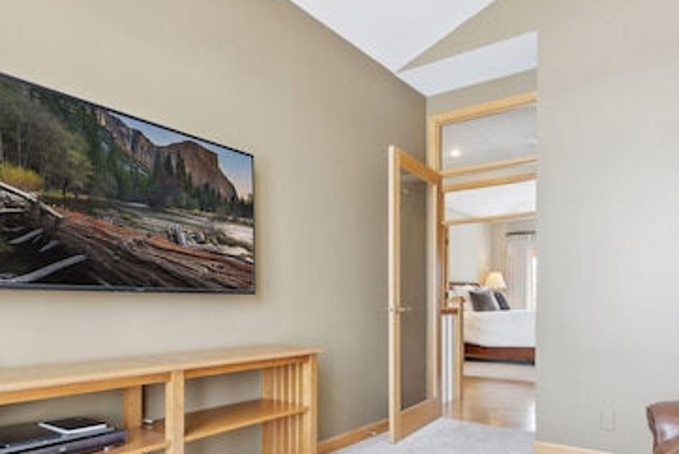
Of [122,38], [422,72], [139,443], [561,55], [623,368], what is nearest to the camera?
[139,443]

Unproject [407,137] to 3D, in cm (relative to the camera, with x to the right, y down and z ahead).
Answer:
(58, -70, 406)

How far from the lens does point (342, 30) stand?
11.2ft

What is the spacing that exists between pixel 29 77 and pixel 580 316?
302 centimetres

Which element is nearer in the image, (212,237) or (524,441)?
(212,237)

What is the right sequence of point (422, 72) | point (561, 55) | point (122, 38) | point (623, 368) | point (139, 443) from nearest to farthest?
point (139, 443) → point (122, 38) → point (623, 368) → point (561, 55) → point (422, 72)

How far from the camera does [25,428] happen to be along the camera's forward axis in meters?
1.69

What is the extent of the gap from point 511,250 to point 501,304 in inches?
64.1

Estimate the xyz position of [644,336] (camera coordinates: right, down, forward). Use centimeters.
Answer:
(177, 64, 263)

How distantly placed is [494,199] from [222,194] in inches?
223

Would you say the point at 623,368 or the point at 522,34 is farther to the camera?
the point at 522,34

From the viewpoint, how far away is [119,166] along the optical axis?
206 centimetres

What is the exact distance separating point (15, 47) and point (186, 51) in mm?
757

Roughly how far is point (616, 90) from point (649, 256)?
39.9 inches

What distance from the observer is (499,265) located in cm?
950

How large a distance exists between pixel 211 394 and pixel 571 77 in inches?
113

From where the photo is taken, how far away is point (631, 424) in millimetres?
2588

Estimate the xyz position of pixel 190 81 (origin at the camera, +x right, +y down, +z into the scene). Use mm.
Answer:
(-722, -687, 2497)

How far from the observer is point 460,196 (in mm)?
7159

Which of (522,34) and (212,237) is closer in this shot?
(212,237)

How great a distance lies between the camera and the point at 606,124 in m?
2.93

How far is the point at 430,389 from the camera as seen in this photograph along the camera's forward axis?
3848mm

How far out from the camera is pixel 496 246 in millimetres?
9574
